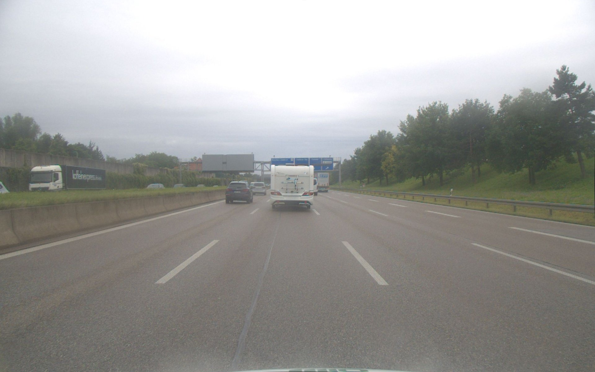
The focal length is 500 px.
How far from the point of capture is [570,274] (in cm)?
895

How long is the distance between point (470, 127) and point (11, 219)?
65131mm

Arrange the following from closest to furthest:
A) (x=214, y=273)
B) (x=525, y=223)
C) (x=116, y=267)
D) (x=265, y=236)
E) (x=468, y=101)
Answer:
(x=214, y=273) < (x=116, y=267) < (x=265, y=236) < (x=525, y=223) < (x=468, y=101)

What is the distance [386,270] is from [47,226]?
936 cm

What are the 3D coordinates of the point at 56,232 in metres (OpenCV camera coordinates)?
(-6.65, 1.27, 13.55)

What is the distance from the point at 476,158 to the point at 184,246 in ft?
203

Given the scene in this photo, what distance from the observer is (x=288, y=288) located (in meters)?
7.38

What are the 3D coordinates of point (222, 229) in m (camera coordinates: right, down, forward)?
(-2.69, 1.47, 16.77)

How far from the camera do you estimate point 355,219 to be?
73.7ft

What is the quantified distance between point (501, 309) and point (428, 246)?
6213 millimetres

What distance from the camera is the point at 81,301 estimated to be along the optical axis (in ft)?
21.1

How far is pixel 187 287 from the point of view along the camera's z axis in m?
7.44

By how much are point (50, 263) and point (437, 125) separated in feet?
248

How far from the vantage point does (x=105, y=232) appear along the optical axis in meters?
15.2

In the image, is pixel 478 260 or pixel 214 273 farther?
pixel 478 260

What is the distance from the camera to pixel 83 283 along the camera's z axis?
24.9 ft

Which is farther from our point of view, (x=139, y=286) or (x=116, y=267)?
(x=116, y=267)

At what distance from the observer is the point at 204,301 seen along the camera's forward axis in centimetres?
659

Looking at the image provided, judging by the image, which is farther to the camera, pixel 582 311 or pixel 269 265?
pixel 269 265

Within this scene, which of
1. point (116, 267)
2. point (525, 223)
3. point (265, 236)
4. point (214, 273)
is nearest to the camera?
point (214, 273)

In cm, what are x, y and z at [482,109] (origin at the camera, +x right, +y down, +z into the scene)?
(2713, -1048, 7532)

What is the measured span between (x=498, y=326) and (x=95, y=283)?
5637 mm

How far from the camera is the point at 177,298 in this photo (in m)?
6.75
